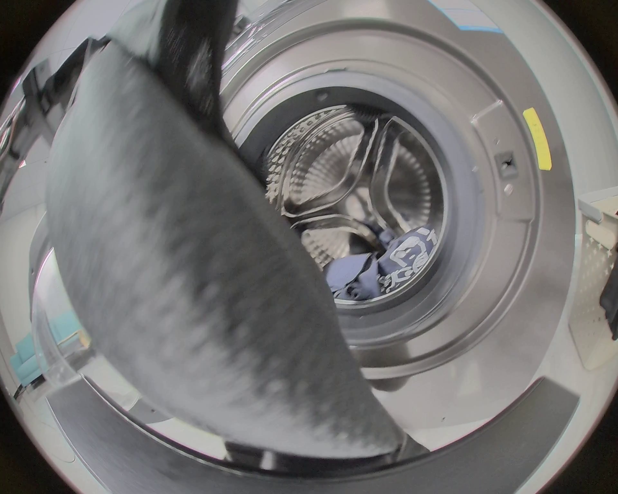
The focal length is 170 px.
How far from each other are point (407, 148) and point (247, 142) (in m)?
0.383

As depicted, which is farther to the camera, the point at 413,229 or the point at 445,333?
the point at 413,229

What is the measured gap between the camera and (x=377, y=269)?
1.071 feet

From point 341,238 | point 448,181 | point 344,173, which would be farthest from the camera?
point 341,238

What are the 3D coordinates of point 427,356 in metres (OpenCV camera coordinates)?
(0.144, 0.137, 0.156)

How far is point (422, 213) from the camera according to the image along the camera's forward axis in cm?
36.1

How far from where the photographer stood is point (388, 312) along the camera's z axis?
0.204m

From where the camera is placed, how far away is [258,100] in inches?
6.62

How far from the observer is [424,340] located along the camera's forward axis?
0.510ft

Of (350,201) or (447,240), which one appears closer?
(447,240)

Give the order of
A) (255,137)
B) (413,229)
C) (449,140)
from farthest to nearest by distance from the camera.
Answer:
(413,229) → (255,137) → (449,140)

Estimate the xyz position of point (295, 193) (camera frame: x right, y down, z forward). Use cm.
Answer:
(-4.8, -16.8, 52.4)

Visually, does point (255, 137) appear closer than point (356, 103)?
No

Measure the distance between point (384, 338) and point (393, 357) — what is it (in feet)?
0.127

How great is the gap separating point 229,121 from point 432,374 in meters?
0.457

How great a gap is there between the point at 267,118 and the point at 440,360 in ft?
1.206

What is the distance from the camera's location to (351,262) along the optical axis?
35.2 centimetres

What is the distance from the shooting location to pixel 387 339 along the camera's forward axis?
174 mm

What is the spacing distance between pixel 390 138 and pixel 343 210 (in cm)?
23.3

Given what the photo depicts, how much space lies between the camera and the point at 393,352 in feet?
0.581

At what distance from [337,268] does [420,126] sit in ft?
0.968

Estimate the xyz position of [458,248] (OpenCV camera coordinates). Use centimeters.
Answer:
(13.5, 0.3, 12.1)

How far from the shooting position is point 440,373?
0.150 m
